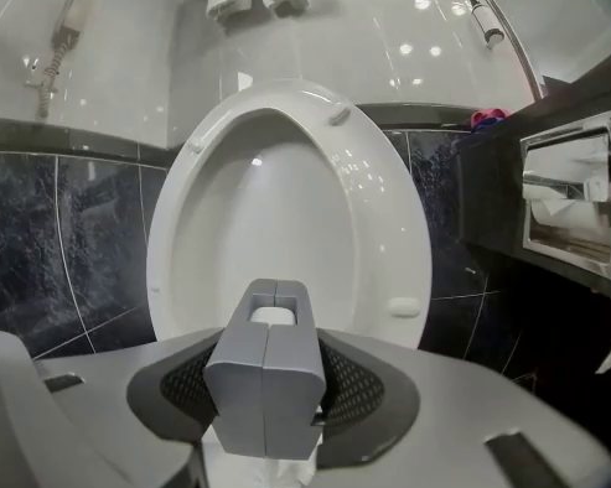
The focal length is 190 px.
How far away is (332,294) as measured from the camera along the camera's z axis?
0.19 metres

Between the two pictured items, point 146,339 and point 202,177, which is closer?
point 202,177

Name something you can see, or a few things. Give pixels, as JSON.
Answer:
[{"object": "white bristles", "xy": [269, 479]}]

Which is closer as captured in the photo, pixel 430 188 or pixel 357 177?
pixel 357 177

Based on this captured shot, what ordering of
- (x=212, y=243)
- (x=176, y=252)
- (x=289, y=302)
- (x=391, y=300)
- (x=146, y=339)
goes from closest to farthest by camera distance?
(x=289, y=302) < (x=391, y=300) < (x=176, y=252) < (x=212, y=243) < (x=146, y=339)

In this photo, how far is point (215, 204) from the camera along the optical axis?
8.96 inches

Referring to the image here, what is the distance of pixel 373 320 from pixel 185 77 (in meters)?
0.78

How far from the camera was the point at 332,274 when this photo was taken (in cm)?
19.1

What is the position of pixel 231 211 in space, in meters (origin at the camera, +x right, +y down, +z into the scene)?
(-0.100, -0.044, 0.235)

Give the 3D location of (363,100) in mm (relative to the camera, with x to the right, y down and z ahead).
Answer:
(145, -322, 358)

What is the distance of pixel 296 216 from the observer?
0.22 m

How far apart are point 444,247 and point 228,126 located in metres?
0.49

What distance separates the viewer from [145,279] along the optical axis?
41.0 centimetres

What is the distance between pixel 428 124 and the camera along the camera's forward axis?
34.8 cm

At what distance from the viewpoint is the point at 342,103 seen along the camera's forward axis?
0.18 meters

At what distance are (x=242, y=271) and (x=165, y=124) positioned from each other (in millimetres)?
592

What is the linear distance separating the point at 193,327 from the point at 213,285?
0.199ft

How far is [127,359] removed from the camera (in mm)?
43
